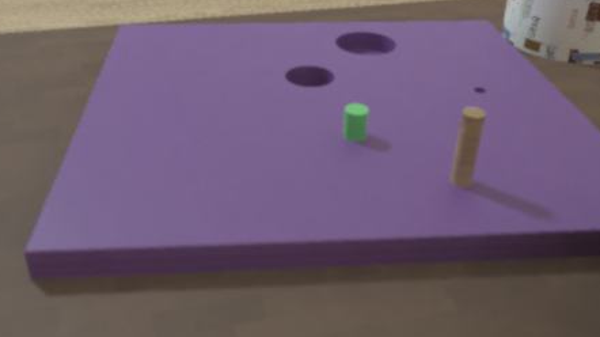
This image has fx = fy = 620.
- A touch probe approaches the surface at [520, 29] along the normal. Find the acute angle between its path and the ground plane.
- 1 degree
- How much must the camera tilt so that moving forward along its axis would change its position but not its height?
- 34 degrees
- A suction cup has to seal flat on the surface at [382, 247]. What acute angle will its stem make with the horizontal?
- 0 degrees
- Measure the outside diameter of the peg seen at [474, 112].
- 0.8 centimeters
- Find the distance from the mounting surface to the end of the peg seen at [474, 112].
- 2.9 centimeters
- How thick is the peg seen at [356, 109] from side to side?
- 0.9 centimeters
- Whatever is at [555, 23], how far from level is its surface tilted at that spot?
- 89 degrees
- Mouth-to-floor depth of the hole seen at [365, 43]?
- 1.0 centimeters
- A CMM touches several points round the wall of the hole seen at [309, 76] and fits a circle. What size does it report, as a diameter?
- 2.4 centimeters
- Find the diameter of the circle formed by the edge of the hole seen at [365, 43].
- 3.4 centimeters
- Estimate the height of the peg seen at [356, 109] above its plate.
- 1.2 centimeters
